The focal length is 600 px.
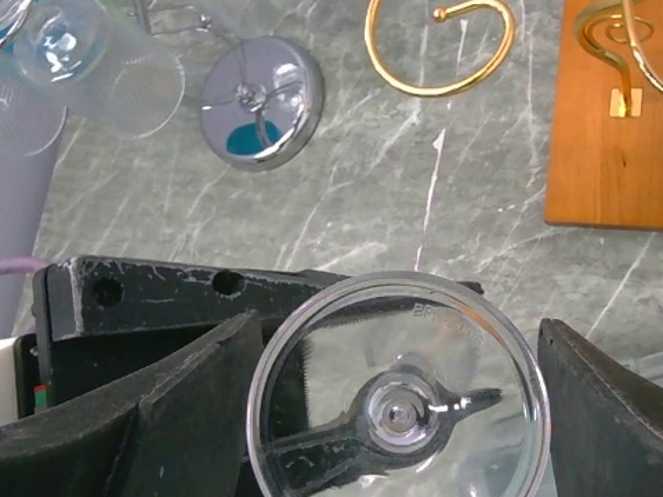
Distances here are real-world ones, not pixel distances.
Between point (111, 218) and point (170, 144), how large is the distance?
11.5cm

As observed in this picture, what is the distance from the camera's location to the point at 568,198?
0.486m

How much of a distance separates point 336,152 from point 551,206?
232 mm

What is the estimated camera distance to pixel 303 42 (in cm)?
66.3

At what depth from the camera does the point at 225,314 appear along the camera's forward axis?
181 millimetres

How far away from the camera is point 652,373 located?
35.1 cm

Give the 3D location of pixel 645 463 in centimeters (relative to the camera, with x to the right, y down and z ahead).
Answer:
(3.8, 2.6, 6.8)

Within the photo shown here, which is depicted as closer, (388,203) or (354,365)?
(354,365)

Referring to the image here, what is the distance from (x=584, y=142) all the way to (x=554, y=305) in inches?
5.61

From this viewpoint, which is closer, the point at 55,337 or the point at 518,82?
the point at 55,337

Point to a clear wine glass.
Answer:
(398, 421)

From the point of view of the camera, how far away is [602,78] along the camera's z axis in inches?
19.16

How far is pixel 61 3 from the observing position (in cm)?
35.1

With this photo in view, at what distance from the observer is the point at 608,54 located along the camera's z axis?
402mm

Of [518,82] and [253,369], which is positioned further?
[518,82]

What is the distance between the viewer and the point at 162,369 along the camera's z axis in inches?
4.28

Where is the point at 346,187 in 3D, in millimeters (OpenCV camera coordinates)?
(17, -62, 611)

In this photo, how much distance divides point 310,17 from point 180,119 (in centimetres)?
19.3
